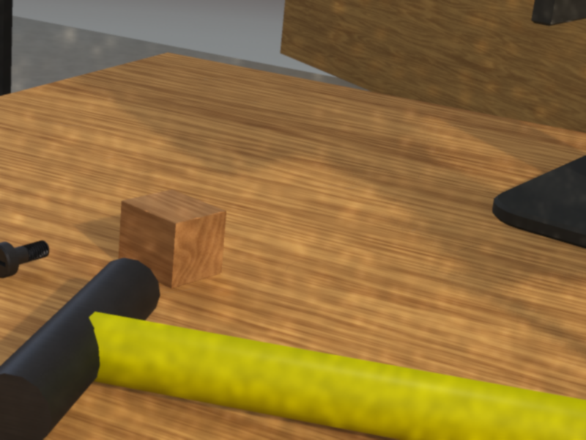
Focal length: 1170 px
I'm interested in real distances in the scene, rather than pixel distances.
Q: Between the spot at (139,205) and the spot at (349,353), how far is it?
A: 120 mm
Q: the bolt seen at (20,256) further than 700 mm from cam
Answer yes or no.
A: no
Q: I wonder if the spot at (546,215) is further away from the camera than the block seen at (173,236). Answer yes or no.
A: yes
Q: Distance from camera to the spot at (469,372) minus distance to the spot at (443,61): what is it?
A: -4267 mm
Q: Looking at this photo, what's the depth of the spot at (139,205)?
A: 519 mm
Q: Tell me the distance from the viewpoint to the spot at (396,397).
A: 391 mm
